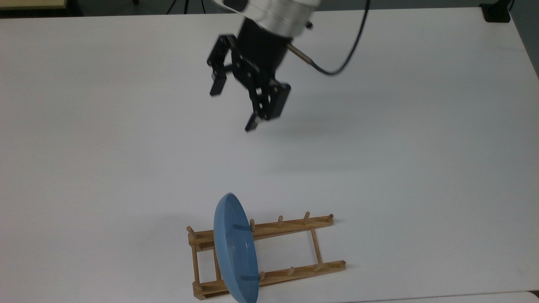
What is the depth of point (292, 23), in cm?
48.0
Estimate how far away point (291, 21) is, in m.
0.477
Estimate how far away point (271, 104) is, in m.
0.544
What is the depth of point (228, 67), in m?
0.573
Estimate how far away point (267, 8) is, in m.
0.468
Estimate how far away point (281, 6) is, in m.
0.462
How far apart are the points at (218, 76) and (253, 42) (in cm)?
12.2
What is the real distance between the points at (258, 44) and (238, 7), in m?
0.055
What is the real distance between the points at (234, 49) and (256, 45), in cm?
6.8
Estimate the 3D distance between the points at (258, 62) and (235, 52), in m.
0.062
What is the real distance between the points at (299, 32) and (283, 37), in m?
0.032
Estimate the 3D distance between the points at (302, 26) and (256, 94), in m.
0.119
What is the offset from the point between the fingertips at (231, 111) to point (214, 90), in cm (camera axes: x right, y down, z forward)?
-2.8, -3.5, 0.2
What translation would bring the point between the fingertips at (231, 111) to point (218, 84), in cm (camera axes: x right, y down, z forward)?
-2.2, -4.4, -0.2
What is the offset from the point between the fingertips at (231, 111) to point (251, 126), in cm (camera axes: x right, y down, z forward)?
3.4, 2.6, -2.9
